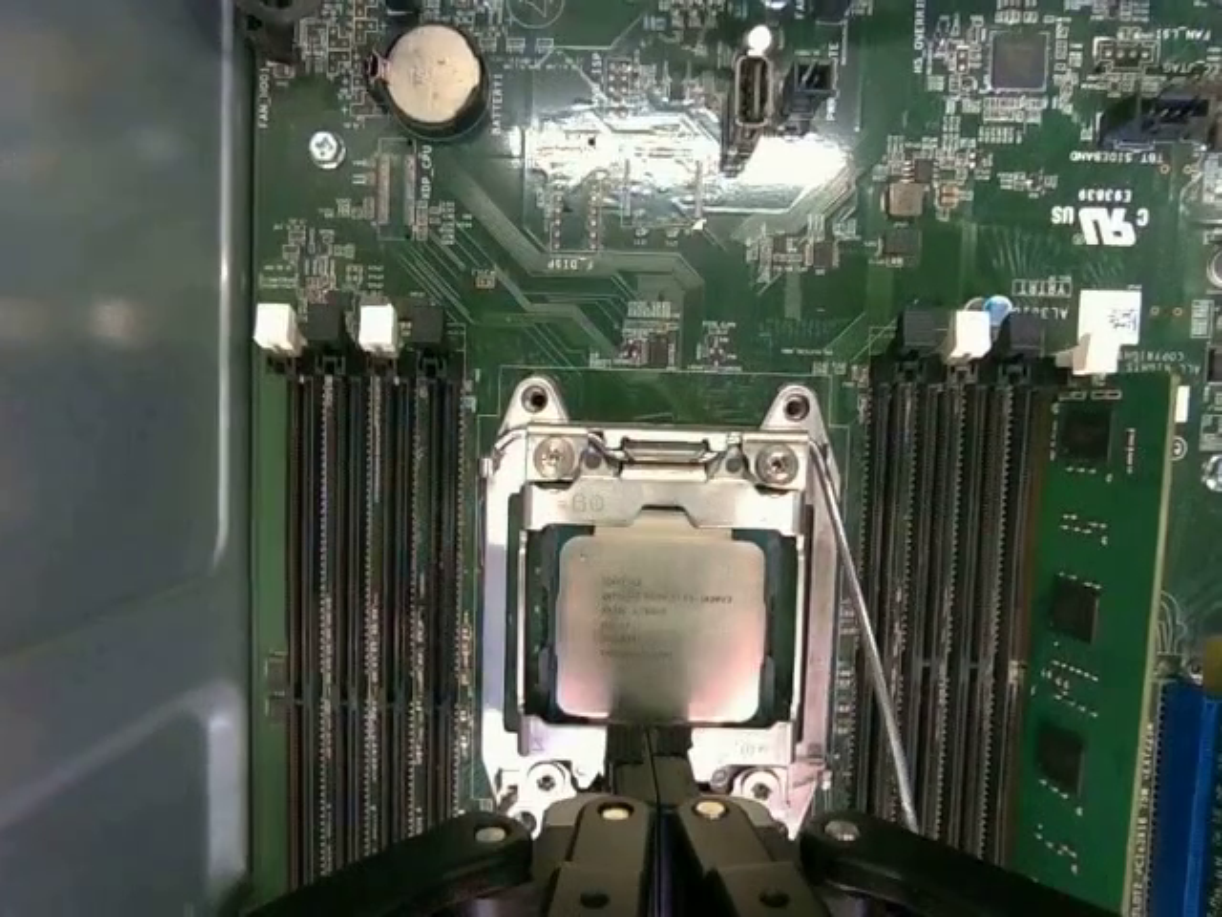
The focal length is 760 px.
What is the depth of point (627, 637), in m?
0.159
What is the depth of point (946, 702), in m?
0.162
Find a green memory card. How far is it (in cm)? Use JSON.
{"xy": [1081, 669], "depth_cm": 14.3}
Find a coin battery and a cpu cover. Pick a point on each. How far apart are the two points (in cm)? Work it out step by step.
Coin battery: at (430, 77), depth ≈ 15.5 cm
Cpu cover: at (659, 501), depth ≈ 15.7 cm
Gap in the image plane ≈ 9.9 cm
Depth gap = 15.7 − 15.5 = 0.2 cm
Total distance = √(gap in the image plane² + depth gap²) = √(9.9² + 0.2²) = 9.9 cm
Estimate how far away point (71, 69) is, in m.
0.112
